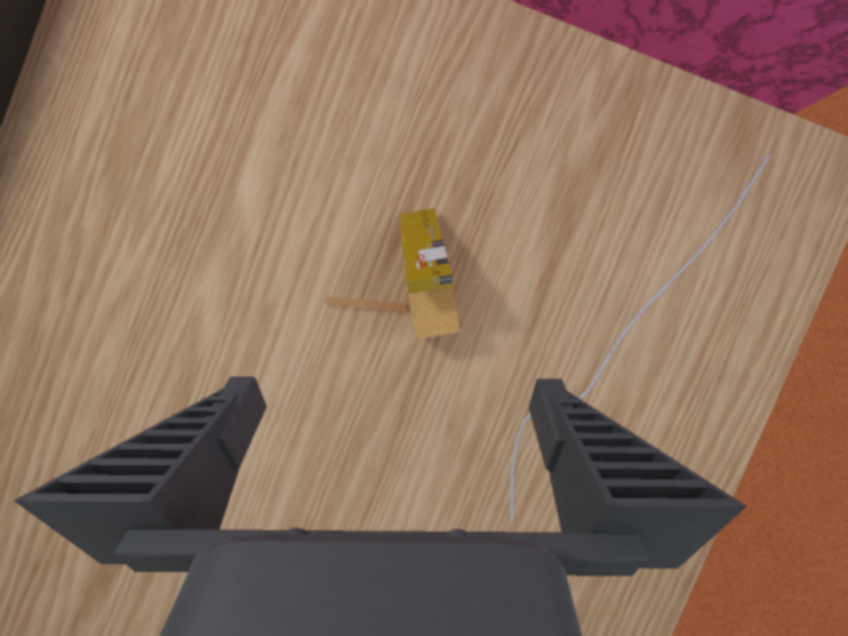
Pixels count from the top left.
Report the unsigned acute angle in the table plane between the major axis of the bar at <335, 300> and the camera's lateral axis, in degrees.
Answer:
5 deg
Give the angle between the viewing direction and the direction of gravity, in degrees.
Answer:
2 deg
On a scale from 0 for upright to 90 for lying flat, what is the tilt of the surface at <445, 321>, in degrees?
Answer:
90 deg
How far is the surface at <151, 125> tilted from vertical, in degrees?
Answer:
90 deg
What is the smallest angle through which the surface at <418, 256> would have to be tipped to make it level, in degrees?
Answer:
47 deg
